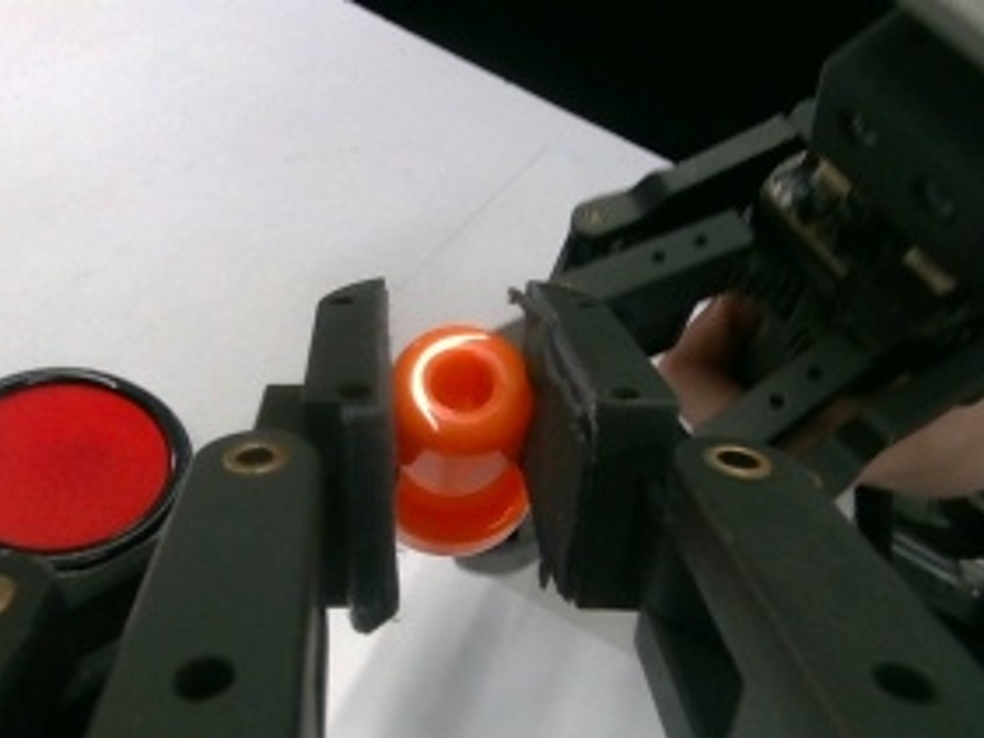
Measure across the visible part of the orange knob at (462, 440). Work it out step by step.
Physical size ~ 3.1 cm
Endpoints: (462, 327), (462, 554)
Apparent size = 554 - 327 = 227 px
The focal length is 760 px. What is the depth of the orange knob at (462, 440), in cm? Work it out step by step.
Distance from the camera = focal length * physical size / apparent size = 760 * 3.1 / 227 = 10.4 cm
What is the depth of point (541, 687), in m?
0.211
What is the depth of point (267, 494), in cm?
6.9
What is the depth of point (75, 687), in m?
0.063
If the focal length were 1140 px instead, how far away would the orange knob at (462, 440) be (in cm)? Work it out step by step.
Distance from the camera = focal length * physical size / apparent size = 1140 * 3.1 / 227 = 15.6 cm
